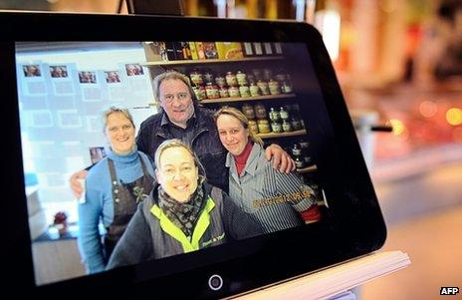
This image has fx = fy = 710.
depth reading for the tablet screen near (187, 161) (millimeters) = 448
